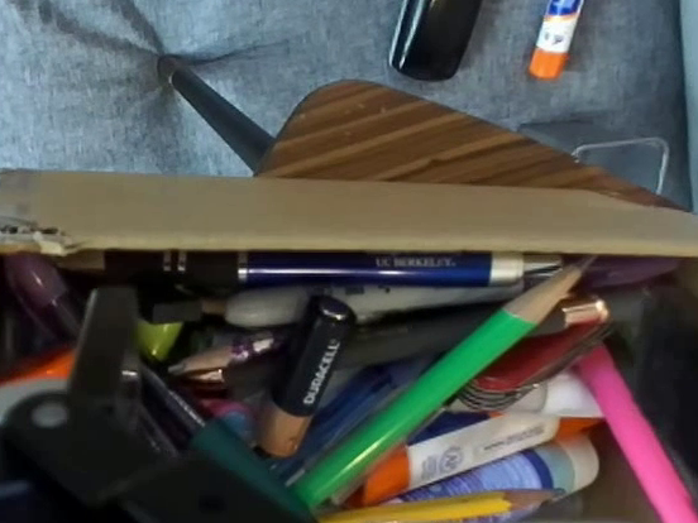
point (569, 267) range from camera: 0.26 meters.
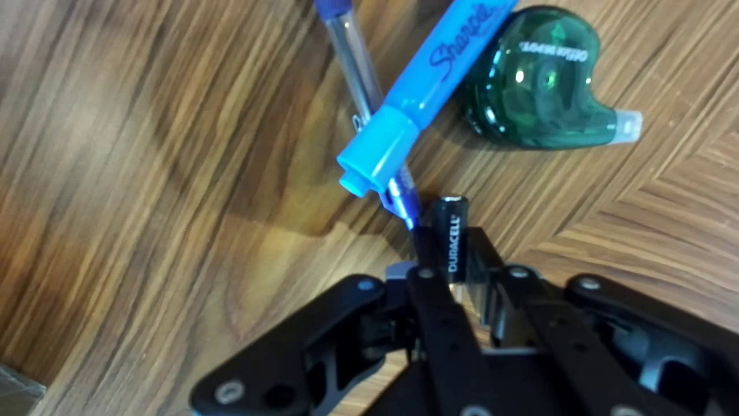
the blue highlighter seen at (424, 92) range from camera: 0.14 meters.
